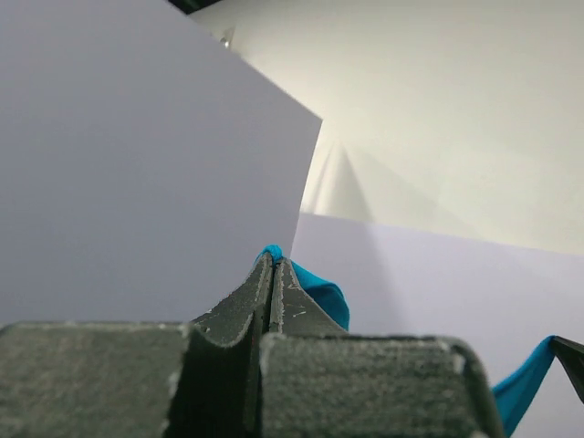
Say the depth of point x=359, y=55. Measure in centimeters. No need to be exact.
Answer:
131 cm
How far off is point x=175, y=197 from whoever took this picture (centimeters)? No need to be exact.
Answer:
84 cm
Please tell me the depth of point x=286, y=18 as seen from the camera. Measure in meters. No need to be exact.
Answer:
1.64 m
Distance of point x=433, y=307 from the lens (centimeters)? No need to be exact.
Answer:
89 cm
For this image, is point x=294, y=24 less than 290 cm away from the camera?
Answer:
Yes
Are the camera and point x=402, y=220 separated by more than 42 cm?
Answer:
Yes
